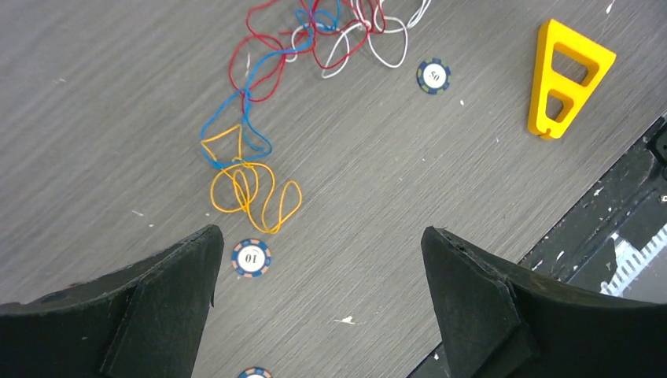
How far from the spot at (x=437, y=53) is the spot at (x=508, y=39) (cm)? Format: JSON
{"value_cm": 9.2}
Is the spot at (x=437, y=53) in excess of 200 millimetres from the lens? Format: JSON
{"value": true}
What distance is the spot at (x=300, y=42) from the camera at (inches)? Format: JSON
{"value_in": 14.2}
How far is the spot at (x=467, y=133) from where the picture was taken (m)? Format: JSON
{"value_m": 0.392}
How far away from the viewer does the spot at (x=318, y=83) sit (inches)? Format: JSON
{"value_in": 14.3}
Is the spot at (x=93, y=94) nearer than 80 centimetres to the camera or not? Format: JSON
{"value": true}
